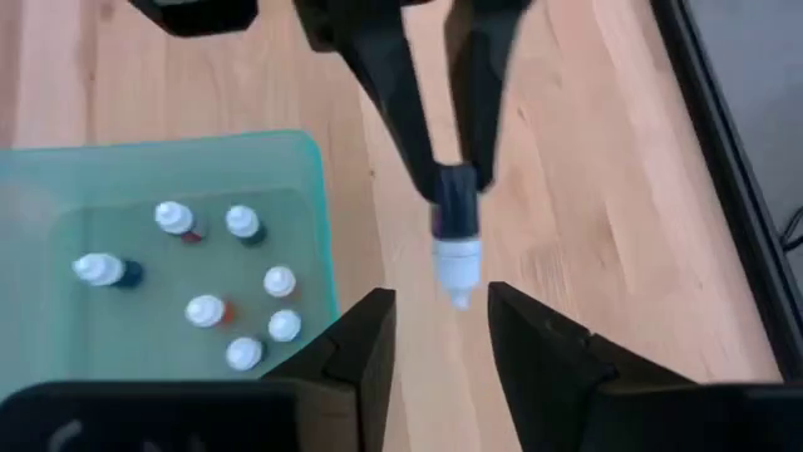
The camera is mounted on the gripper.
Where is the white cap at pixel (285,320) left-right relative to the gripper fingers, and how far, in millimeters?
Just about 80 millimeters to the left.
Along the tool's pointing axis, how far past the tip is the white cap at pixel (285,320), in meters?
Around 0.105 meters forward.
